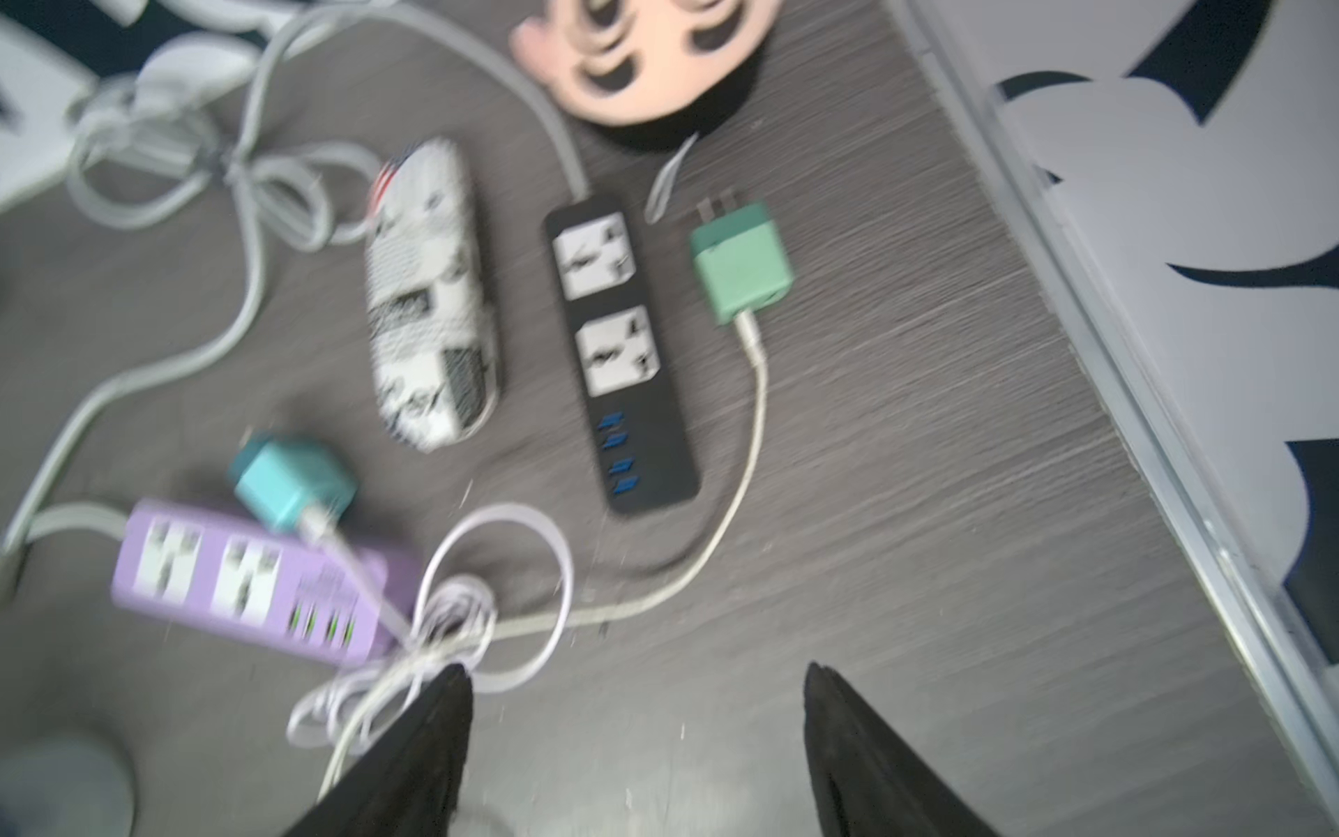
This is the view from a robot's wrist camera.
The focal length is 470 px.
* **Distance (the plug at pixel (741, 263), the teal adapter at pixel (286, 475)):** 25.8 cm
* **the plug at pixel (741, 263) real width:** 4.5 cm
